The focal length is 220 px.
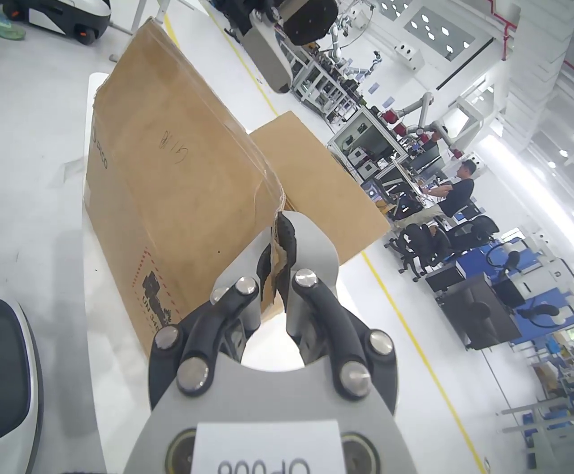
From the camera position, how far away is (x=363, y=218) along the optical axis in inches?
14.32

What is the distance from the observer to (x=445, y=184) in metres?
3.10

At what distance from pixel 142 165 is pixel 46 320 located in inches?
33.98

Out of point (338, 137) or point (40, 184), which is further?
point (338, 137)

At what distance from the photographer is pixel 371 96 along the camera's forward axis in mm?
4990

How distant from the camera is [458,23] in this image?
4.11 m

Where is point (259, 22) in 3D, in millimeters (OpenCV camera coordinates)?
(-14, -153, 148)

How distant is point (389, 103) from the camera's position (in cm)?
485.7

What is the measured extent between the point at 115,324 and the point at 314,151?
0.42 metres

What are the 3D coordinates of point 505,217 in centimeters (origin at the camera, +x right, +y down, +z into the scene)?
(486.5, -31.7, 429.0)

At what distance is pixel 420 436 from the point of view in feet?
4.50

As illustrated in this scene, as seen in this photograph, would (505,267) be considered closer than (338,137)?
Yes

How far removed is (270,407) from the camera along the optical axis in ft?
0.18

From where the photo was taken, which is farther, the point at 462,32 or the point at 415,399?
the point at 462,32

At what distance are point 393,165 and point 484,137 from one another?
11.023ft

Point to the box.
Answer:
(188, 202)

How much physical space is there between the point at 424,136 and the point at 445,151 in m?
0.38

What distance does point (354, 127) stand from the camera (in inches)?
142.33

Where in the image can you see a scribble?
(174,145)
